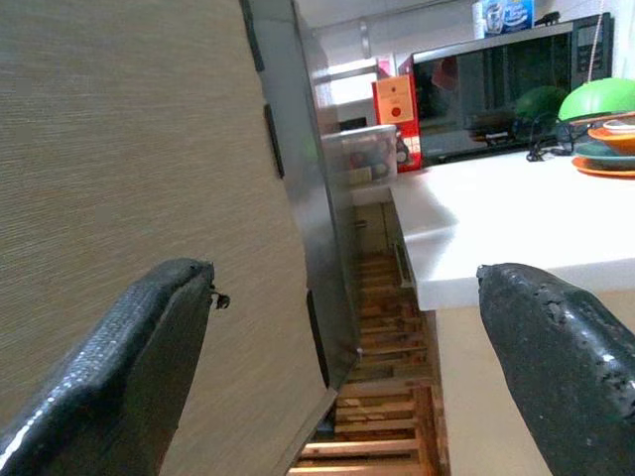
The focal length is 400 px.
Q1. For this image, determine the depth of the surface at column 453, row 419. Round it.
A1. Maybe 50 cm.

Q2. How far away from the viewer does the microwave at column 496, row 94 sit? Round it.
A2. Looks like 97 cm.

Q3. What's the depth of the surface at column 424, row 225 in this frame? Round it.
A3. The depth is 59 cm.

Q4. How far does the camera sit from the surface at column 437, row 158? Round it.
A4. Close to 101 cm.

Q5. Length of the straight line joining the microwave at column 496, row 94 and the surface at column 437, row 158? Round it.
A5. Around 20 cm.

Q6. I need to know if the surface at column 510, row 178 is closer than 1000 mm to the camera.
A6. Yes.

